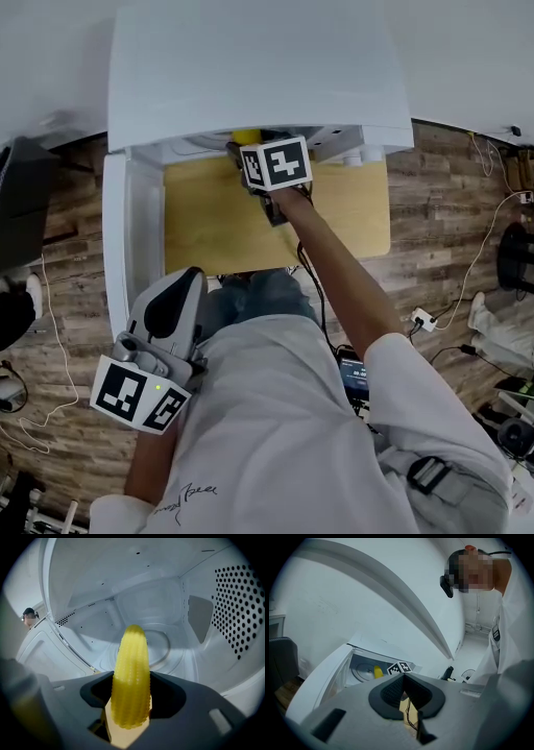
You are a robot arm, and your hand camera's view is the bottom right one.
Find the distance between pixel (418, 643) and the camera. ~92 centimetres
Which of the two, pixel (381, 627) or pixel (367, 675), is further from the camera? pixel (381, 627)
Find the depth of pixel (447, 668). ~279 centimetres
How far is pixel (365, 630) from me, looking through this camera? ~50 centimetres
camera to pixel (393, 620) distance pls ~61 centimetres
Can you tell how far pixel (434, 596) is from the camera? ~58 centimetres
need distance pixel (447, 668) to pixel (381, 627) ~373 centimetres
